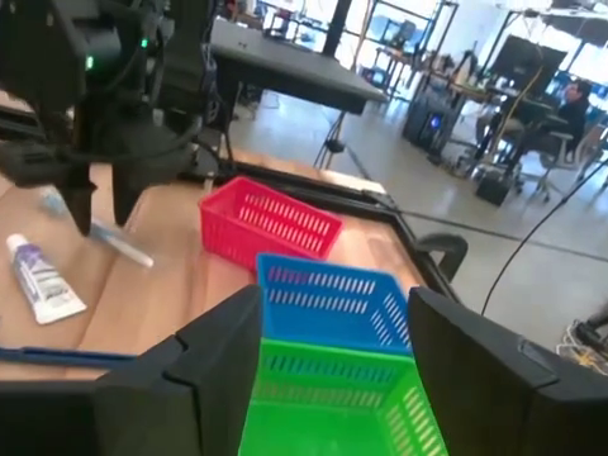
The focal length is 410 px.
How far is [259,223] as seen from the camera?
53.9cm

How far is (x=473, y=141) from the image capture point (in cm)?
467.1

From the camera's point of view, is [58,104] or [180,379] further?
[58,104]

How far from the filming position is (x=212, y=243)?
0.473m

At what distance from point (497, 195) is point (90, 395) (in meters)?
4.407

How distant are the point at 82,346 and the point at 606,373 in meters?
2.399

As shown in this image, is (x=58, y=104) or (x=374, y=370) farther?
(x=374, y=370)

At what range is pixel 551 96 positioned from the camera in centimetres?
396.6

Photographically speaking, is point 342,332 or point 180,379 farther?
point 342,332

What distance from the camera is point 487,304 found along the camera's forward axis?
228.9 cm

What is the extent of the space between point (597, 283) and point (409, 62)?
3.002 m

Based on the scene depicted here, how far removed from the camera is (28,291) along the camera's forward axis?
33.6 cm

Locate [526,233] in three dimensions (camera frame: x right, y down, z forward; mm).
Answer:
(1925, 49, 3518)

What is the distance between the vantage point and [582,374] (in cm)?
6.1

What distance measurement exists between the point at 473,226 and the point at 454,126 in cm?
176.7

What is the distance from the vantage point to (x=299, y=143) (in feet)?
11.250

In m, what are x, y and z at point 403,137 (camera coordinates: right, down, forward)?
(1.237, -1.126, 5.093)
